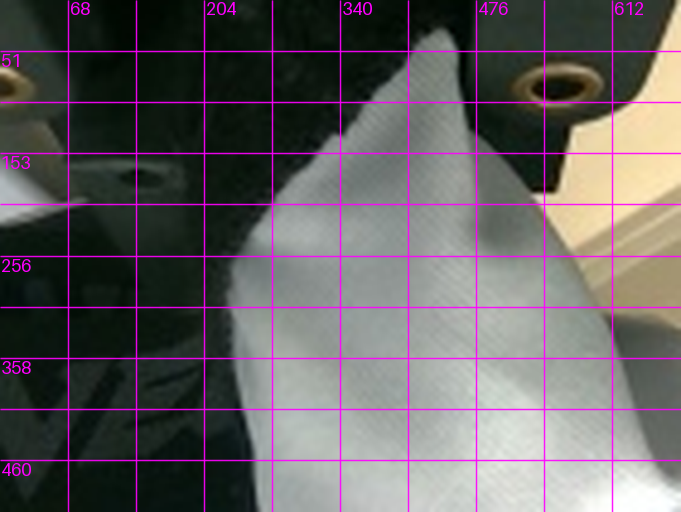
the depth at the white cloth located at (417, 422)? Approximately 0.077 metres
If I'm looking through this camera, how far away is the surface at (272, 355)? Approximately 0.082 metres
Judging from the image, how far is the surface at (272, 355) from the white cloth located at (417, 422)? Approximately 0.013 metres
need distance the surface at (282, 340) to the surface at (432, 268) Approximately 0.013 metres
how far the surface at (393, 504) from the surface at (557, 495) Approximately 0.012 metres
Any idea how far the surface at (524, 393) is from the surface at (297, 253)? Approximately 0.020 metres
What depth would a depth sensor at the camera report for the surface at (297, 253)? Approximately 0.081 metres
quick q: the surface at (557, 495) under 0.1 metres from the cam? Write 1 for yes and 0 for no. 1
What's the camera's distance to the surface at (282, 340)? Approximately 0.081 metres
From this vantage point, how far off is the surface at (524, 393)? Approximately 0.075 metres
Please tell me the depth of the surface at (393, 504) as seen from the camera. Approximately 0.078 metres
